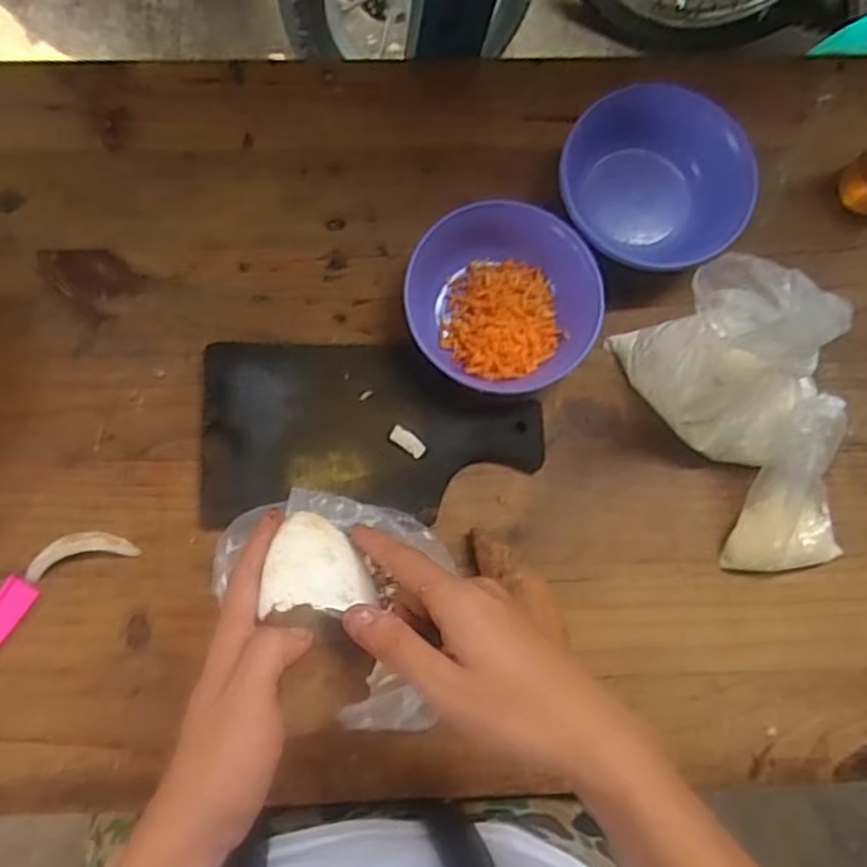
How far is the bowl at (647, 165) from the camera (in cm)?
57.8
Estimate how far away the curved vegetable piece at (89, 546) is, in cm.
52.7
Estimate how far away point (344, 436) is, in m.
0.542
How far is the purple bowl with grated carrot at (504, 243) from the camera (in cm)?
55.3
